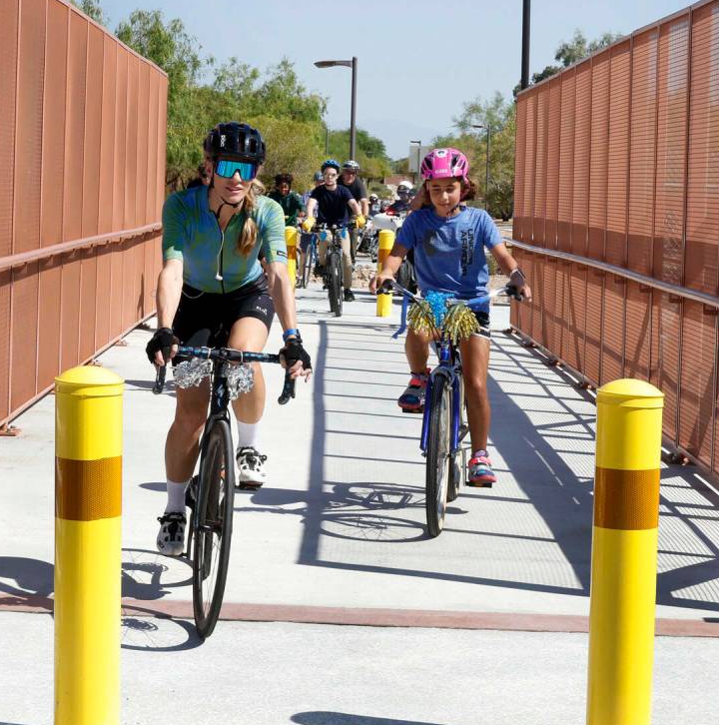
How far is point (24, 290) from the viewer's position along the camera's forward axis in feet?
35.4

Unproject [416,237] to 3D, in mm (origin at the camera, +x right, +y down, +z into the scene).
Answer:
(295, -644, 8359)

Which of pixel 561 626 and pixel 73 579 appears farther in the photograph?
pixel 561 626

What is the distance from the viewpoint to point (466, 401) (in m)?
8.44

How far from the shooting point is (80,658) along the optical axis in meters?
4.53

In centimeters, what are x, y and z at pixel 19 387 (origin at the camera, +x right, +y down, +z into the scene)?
(-225, 17, 1076)

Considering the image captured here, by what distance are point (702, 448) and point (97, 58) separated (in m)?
7.36

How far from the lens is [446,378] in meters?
7.95

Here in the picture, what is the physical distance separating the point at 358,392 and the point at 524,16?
38.4ft

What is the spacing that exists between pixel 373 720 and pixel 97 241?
9.72m

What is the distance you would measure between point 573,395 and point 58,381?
9.28 meters

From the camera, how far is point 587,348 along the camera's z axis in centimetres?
1384

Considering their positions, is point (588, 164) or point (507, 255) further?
point (588, 164)

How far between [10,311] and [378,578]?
4.29 metres

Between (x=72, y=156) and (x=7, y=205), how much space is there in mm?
2859

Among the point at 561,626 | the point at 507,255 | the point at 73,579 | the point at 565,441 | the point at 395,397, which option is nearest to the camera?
the point at 73,579

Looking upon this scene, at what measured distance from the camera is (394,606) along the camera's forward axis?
6.42 m

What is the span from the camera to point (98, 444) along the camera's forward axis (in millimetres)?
4475

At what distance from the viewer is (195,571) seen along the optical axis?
578 centimetres

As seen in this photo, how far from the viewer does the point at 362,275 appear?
3215cm

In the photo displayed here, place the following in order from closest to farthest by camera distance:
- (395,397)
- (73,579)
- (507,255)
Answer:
1. (73,579)
2. (507,255)
3. (395,397)

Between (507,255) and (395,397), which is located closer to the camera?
(507,255)

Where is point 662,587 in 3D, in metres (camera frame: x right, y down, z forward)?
(1.29, 0.96, 6.94)
